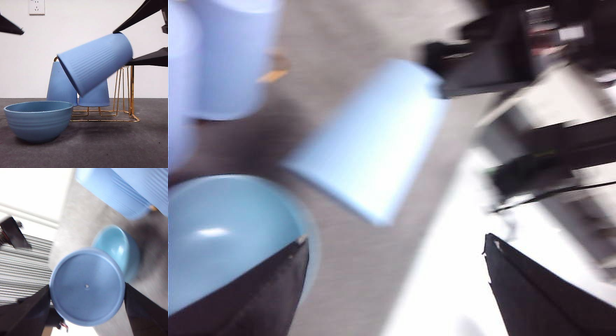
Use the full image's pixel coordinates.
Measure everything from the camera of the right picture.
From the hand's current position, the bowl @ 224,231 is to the left.
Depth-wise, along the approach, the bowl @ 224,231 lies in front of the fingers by 0.134 meters.
